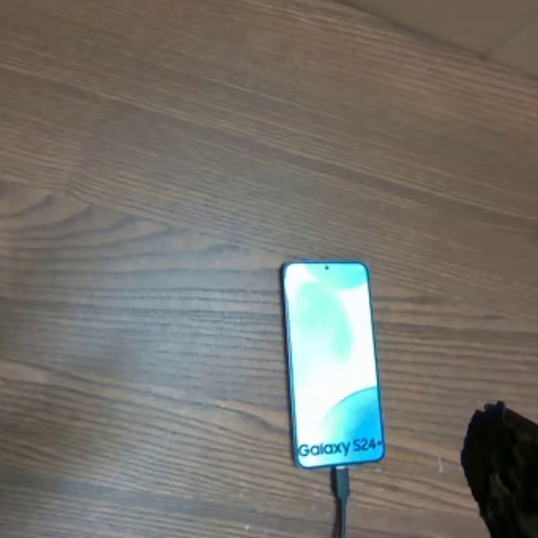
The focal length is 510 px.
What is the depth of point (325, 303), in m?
0.410
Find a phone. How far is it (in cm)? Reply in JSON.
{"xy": [336, 422], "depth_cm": 39.5}
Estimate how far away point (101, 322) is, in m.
0.374
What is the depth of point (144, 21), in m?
0.426
